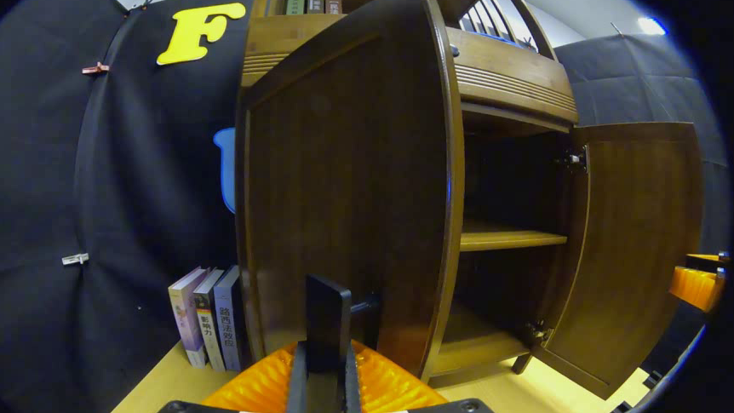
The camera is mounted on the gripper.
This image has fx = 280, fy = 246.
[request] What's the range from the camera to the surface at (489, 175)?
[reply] about 71 cm
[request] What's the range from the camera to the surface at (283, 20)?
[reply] about 30 cm
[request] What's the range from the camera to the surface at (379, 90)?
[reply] about 14 cm
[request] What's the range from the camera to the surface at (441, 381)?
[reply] about 48 cm
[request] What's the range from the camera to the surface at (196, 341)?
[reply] about 44 cm
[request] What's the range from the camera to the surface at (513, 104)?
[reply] about 36 cm
